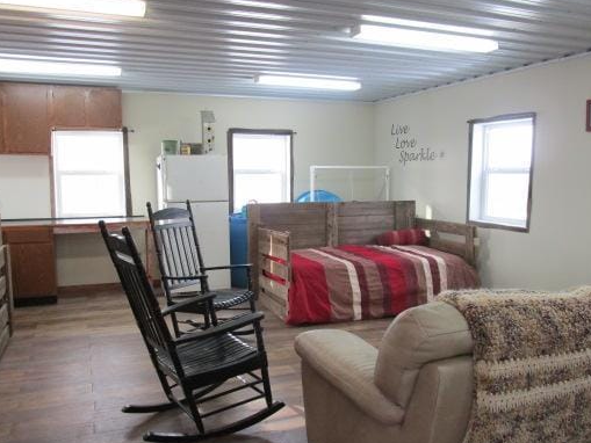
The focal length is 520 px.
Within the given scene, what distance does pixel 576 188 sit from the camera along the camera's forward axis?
13.8 ft

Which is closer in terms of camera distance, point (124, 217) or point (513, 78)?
point (513, 78)

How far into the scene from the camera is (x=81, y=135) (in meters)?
5.62

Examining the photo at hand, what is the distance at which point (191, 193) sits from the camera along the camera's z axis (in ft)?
17.5

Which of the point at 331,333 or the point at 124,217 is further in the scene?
the point at 124,217

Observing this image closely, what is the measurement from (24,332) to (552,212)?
4.54 metres

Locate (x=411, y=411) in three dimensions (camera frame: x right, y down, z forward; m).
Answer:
(0.37, 0.60, 1.63)

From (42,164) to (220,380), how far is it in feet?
13.6

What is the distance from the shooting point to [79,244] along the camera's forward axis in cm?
566

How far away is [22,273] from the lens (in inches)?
198

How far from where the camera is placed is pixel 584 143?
4141mm

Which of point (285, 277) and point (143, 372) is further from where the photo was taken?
point (285, 277)

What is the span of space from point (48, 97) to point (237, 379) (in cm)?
371

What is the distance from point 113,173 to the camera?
577 cm

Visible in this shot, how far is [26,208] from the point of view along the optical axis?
5.46 metres

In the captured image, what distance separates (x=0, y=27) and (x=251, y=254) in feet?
9.44

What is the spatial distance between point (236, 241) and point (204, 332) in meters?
3.49

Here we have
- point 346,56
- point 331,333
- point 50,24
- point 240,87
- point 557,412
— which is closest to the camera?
point 557,412

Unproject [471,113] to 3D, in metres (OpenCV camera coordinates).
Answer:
(1.78, -1.09, 5.26)

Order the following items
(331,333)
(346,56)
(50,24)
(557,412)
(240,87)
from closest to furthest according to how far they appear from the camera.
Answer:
(557,412), (331,333), (50,24), (346,56), (240,87)

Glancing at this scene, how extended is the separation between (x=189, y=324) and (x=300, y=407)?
1585mm

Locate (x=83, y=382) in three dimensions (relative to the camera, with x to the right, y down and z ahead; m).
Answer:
(-1.33, 1.01, 3.20)

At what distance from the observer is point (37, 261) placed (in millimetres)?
5057
